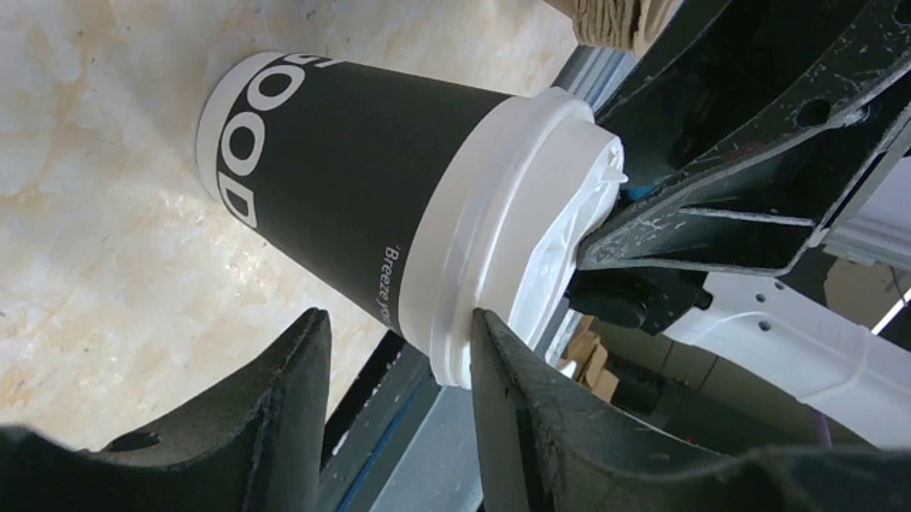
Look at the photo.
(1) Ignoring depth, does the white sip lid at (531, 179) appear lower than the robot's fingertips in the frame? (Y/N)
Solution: N.
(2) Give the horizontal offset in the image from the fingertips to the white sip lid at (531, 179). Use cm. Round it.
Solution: 3 cm right, roughly.
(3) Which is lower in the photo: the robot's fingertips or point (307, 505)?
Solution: Point (307, 505) is lower in the photo.
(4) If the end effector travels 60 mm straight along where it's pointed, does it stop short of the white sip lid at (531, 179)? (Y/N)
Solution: N
